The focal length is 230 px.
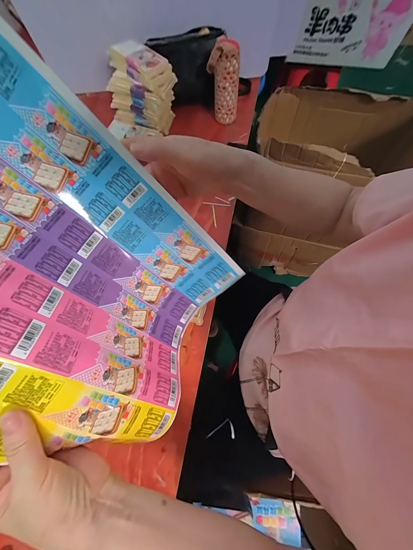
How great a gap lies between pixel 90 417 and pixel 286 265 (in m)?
1.033

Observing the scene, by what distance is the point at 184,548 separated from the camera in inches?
8.21

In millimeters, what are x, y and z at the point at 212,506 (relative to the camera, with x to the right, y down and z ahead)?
(15, 560, 551)

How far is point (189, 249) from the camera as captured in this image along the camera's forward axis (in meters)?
0.315

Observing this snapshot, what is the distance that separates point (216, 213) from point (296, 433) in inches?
15.74

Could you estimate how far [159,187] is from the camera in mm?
263

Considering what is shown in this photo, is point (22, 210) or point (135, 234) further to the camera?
point (135, 234)

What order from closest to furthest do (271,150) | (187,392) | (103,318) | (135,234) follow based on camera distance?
(103,318), (135,234), (187,392), (271,150)

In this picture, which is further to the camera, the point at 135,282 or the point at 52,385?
the point at 135,282

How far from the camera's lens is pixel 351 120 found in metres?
0.831

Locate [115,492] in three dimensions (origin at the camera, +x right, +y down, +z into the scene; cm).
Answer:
(-8.6, 20.3, 21.4)

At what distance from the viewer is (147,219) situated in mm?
284

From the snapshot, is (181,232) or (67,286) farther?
(181,232)

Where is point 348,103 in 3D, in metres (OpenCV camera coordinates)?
(0.476, -0.578, 0.767)

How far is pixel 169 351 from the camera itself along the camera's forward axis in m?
0.324

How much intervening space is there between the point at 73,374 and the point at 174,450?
0.238 m

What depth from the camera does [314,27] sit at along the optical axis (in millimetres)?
1133

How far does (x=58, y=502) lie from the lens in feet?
0.581

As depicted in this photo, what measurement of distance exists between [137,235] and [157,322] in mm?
125

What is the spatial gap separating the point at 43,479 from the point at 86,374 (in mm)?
78

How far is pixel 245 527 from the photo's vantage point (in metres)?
0.248

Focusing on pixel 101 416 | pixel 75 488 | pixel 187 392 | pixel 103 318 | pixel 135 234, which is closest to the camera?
pixel 75 488

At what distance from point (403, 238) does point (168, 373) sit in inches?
11.71
